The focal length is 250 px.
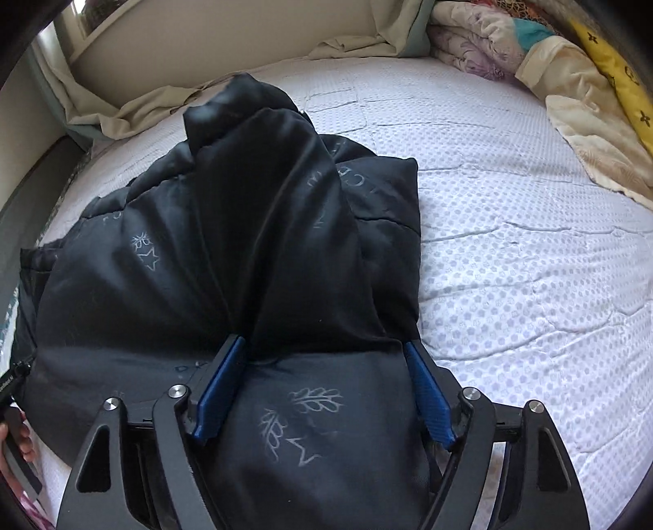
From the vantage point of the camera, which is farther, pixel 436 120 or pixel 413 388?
pixel 436 120

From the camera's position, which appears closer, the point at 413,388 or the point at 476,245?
the point at 413,388

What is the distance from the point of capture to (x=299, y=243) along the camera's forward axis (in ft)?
0.322

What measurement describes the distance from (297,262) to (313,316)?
0.85 inches

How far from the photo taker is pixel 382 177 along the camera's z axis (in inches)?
5.03

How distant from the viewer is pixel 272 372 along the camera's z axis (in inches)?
3.92

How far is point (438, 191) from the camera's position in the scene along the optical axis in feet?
0.525

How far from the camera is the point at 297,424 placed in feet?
0.249

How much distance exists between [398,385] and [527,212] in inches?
6.11

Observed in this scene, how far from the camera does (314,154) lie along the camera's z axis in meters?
0.110

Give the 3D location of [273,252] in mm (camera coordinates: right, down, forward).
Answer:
(-20, -11, 102)

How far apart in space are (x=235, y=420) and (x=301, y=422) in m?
0.025

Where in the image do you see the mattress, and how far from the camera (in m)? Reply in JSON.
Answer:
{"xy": [531, 265], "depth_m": 0.116}

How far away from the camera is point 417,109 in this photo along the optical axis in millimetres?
232

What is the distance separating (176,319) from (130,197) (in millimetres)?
97

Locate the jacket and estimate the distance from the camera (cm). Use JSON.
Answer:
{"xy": [163, 253], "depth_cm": 11.2}

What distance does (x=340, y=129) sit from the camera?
0.751 ft

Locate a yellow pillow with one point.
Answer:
[612, 69]

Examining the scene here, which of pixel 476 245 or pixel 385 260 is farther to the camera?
pixel 476 245

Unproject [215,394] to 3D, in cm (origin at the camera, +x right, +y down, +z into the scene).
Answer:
(-3.7, 4.0, 7.6)
